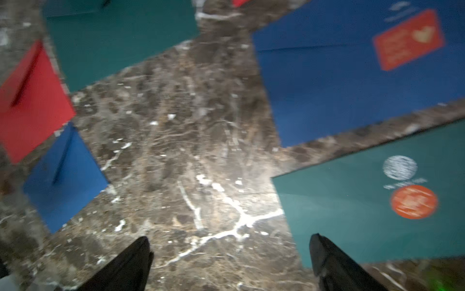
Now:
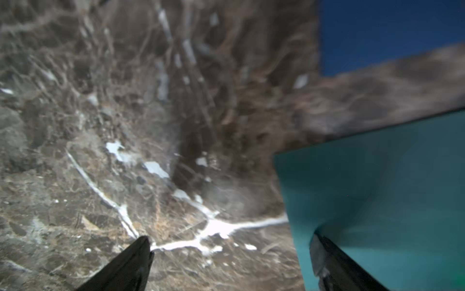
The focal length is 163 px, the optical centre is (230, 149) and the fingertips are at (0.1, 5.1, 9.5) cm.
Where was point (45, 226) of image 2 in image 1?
[150, 225]
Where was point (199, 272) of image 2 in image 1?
[235, 257]
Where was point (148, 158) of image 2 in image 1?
[214, 181]
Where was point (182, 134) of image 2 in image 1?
[230, 170]
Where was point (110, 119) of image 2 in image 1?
[201, 165]
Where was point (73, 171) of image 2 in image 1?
[178, 189]
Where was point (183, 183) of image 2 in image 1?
[229, 193]
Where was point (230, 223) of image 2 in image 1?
[252, 216]
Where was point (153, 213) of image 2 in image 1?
[213, 212]
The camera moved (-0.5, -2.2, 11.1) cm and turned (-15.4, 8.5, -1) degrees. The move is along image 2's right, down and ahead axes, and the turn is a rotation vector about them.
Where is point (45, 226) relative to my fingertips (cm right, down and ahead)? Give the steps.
In image 1: (150, 225)
Lens distortion: small
Without the rotation = (150, 225) rotated by (15.4, -8.5, 1) degrees = (125, 179)
Shift in x = 125 - 45 = 80 px
Pixels from centre = 125 - 230 = -105 px
Depth = (focal length * move right - pixels from centre * move ahead) / shift = (163 * (-0.5) - (-105) * 11.1) / 80 = (-81.5 - (-1165.5)) / 80 = 1084 / 80 = 13.6 cm
Right of the camera: about -15.5 cm
Down from the camera: about 6.0 cm
From the fingertips = (right, down, depth) - fingertips = (-15.5, 6.0, 13.6) - (0.1, 5.1, 9.5) = (-15.6, 0.9, 4.1) cm
Between the fingers? no
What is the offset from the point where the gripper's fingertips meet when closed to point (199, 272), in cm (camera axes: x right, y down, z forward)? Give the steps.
In image 1: (235, 257)
Lens distortion: small
Without the rotation = (235, 257) rotated by (15.4, -8.5, 1) degrees = (210, 203)
Shift in y = 203 - 272 = -69 px
Pixels from centre = 203 - 149 = 54 px
Depth = (focal length * move down - pixels from centre * move ahead) / shift = (163 * (-2.2) - 54 * 11.1) / (-69) = (-358.6 - 599.4) / (-69) = -958 / (-69) = 13.9 cm
Right of the camera: about -2.6 cm
Down from the camera: about 9.8 cm
From the fingertips = (right, down, depth) - fingertips = (-2.6, 9.8, 13.9) - (0.1, 5.1, 9.5) = (-2.7, 4.7, 4.4) cm
Between the fingers? no
